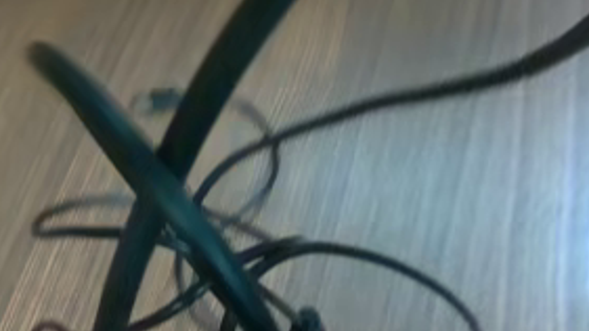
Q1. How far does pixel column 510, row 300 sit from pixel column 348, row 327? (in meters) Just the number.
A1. 0.09

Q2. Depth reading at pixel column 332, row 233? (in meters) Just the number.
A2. 0.42

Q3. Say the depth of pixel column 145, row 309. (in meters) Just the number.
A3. 0.38

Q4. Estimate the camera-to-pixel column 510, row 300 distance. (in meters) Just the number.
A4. 0.41

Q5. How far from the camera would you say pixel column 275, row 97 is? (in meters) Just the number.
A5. 0.47

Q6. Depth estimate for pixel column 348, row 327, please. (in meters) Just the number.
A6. 0.39

